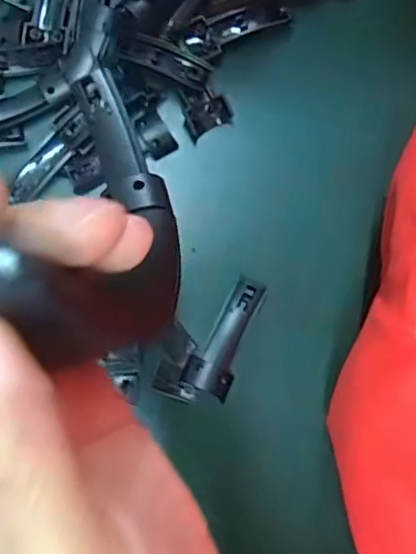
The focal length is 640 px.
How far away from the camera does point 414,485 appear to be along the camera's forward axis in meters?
0.216

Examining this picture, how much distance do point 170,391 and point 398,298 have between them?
0.138 m

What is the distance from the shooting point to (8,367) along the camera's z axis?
4.59 inches

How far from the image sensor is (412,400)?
222 mm

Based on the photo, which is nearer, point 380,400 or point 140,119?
point 380,400

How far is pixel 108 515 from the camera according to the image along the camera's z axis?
134 mm

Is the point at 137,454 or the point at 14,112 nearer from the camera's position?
the point at 137,454

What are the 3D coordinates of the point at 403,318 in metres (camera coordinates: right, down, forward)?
(0.068, 0.014, 0.234)

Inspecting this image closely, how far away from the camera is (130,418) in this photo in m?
0.187

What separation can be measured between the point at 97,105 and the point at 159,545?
0.156 meters

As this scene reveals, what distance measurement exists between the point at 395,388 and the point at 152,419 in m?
0.158

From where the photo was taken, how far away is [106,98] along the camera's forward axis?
0.234 meters

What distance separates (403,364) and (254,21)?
0.210 meters

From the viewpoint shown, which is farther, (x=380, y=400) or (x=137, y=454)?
(x=380, y=400)

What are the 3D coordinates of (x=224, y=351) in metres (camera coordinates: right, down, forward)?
(0.008, 0.037, 0.330)

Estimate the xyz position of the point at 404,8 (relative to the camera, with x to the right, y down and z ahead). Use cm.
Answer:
(11.2, -15.3, 36.0)

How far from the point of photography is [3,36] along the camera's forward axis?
336 mm

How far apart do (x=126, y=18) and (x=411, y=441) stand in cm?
25.0

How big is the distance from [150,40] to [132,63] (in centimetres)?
1.7

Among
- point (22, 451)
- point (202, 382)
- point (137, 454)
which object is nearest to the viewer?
point (22, 451)

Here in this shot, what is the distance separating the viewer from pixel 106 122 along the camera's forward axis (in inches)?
9.22

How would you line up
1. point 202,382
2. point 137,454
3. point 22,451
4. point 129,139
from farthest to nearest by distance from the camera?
point 202,382 → point 129,139 → point 137,454 → point 22,451

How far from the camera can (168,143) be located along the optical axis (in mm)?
343
